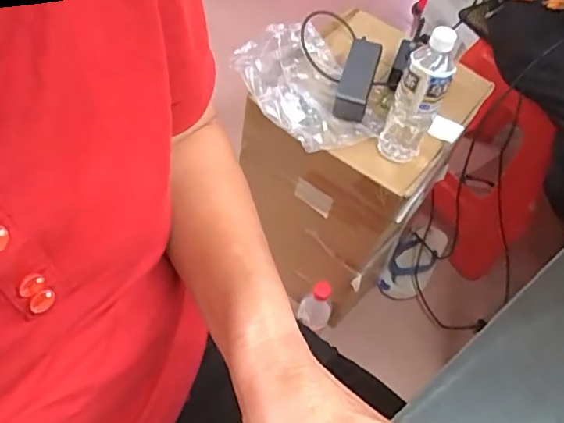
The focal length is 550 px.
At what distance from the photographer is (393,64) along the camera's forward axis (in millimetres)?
910

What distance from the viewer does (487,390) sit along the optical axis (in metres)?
0.342

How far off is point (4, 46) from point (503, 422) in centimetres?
33.2

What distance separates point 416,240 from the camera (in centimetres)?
124.5

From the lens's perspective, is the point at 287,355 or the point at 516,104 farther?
the point at 516,104

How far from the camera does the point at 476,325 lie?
114.9 cm

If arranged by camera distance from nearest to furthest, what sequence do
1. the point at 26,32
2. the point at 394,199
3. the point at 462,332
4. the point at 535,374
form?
the point at 26,32, the point at 535,374, the point at 394,199, the point at 462,332

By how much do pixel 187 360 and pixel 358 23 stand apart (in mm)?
731

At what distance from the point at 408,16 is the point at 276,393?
82.19 inches

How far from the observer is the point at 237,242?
30.4 centimetres

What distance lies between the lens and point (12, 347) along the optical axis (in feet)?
0.887

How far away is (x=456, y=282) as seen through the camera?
1.213 metres

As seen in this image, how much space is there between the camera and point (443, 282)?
121.6 centimetres

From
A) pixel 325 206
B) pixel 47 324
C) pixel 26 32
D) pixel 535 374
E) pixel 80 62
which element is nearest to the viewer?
pixel 26 32

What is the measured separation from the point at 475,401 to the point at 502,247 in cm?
84.3

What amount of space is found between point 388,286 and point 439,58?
637mm

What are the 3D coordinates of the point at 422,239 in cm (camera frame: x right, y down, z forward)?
(32.1, 6.5, 125.0)

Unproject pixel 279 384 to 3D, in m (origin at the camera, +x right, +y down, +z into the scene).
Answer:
(-0.001, 0.072, 0.228)

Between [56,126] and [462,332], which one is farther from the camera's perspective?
[462,332]

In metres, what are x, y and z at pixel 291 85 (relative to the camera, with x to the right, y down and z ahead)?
(0.016, -0.203, 0.879)

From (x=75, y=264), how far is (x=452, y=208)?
1.024 meters

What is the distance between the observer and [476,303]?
3.842 ft
